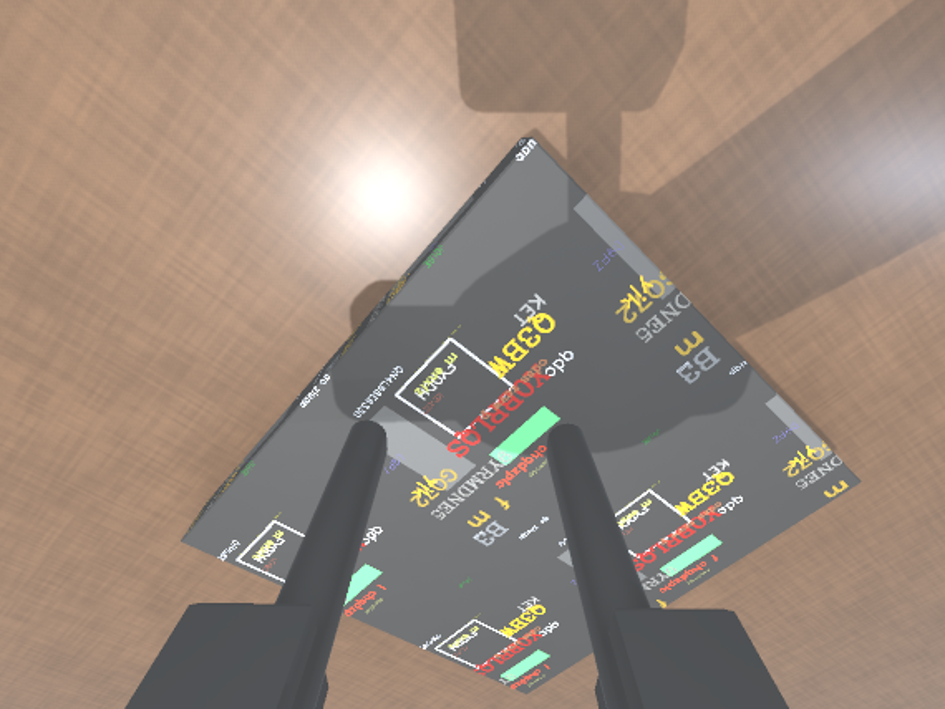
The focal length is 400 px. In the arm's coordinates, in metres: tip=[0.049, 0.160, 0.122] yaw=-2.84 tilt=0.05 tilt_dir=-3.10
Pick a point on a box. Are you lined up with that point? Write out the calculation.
Box: at (483, 414)
Spot straight below the gripper: (464, 389)
Error right in the picture ~ 0.008 m
Error up in the picture ~ -0.012 m
Picture right, in the arm's axes = (cos(yaw), sin(yaw)) = (cos(-2.84), sin(-2.84)) = (-0.955, -0.297)
Picture up, in the arm's axes = (-sin(yaw), cos(yaw)) = (0.297, -0.955)
Move = error right * picture right + error up * picture up = 0.008 * (-0.955, -0.297) + (-0.012) * (0.297, -0.955) = (-0.011, 0.009) m
Target = tip + move = (0.049, 0.160) + (-0.011, 0.009) = (0.038, 0.169) m
Distance to move = sqrt((-0.011)**2 + 0.009**2) = 0.014 m
Lined up (within 0.02 m)? 0.014 < 0.02, so yes
